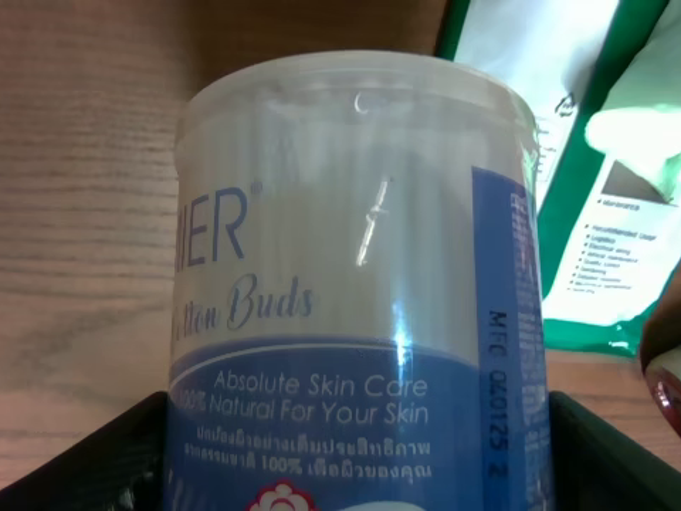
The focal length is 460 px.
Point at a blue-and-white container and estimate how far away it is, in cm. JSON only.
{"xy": [359, 381], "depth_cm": 6.5}
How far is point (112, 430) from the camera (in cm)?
7.5
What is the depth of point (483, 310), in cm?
7.2
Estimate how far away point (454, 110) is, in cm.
7.6
